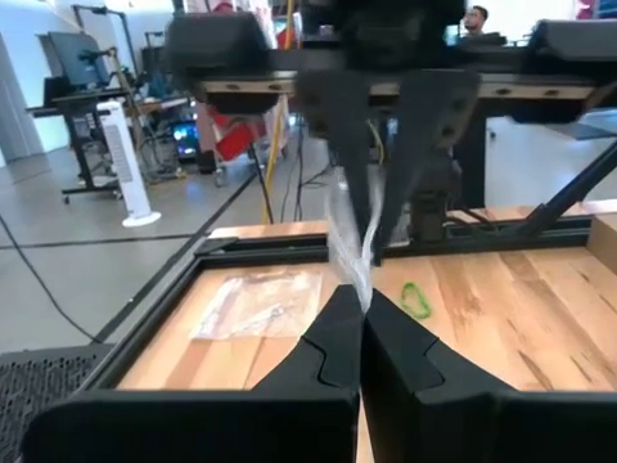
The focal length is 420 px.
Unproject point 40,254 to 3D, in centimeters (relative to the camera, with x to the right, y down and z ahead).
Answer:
(-187.2, 15.8, 295.5)

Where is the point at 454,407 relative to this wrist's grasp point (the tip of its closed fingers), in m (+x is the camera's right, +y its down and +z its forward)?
(0.003, 0.000, -0.061)

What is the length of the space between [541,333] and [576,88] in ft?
1.10

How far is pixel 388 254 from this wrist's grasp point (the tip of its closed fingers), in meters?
0.54

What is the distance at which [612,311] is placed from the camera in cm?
44.4

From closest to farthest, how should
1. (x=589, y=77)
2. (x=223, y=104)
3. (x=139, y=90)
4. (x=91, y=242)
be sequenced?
1. (x=589, y=77)
2. (x=223, y=104)
3. (x=91, y=242)
4. (x=139, y=90)

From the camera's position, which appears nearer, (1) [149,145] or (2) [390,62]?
(2) [390,62]

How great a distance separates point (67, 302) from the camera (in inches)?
87.72

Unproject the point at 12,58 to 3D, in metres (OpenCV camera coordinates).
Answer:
(-3.372, -1.971, 4.838)

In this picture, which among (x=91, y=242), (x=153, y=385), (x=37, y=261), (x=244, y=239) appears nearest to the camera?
(x=153, y=385)

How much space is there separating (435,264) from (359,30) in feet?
1.56

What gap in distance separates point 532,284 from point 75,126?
4.32 metres

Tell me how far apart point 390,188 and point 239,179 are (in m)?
4.04

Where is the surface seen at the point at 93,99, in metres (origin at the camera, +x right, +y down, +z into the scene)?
(-1.817, -1.114, 3.574)

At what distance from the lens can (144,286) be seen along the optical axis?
2303 mm

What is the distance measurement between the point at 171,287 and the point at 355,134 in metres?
0.50

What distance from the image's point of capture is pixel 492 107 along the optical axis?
0.649 ft

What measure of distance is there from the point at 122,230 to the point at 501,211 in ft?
9.95

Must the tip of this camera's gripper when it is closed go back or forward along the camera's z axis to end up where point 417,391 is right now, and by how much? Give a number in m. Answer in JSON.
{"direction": "back", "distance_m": 0.050}

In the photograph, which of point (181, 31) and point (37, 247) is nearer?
point (181, 31)

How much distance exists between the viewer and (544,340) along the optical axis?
1.370 ft

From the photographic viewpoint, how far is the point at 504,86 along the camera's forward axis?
6.87 inches

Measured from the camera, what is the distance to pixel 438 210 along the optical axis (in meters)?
0.61

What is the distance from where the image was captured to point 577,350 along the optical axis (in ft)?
1.30

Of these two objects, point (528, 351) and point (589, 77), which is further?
point (528, 351)

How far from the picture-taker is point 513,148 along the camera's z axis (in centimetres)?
374.9

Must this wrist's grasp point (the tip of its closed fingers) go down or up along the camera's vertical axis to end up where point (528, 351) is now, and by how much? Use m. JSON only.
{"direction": "down", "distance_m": 0.100}
